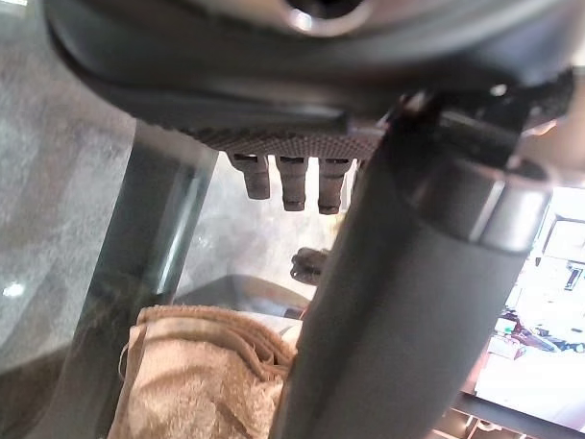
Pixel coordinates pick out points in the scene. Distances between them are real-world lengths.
**What distance separates pixel (481, 337) from pixel (402, 321)?**
0.02 m

**Pixel (189, 118) is how far from pixel (312, 369)?**
0.07 m

**What's the camera depth reading for pixel (481, 337)?**
0.06 m

**Is pixel (438, 419) less than 0.03 m from the camera?**
no

**How far would I have to move to get from pixel (318, 288) to pixel (438, 419) in a straight line?**
0.04 m

**Does pixel (312, 369) lie beyond 0.03 m of the camera?**
yes

